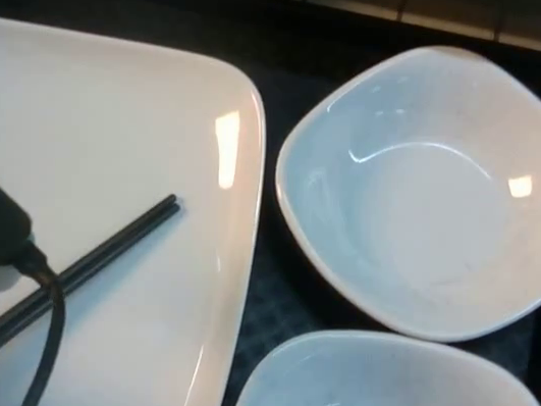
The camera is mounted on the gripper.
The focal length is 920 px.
**I'd like the distance from the camera to the large white plate at pixel (100, 187). Give it in metres. No need to be exact.**
approx. 0.43 m

**What's the camera depth reading for the black chopsticks at pixel (105, 253) (metres)? No need to be exact.**
approx. 0.42 m

**Estimate the true distance between the large white plate at pixel (100, 187) and the black chopsticks at pixel (105, 253). Give it in metres. No need to be exact.**
approx. 0.03 m

**Determine whether the surface at (349, 1) is located at a distance greater than 0.6 m from the camera. True or false?**
false

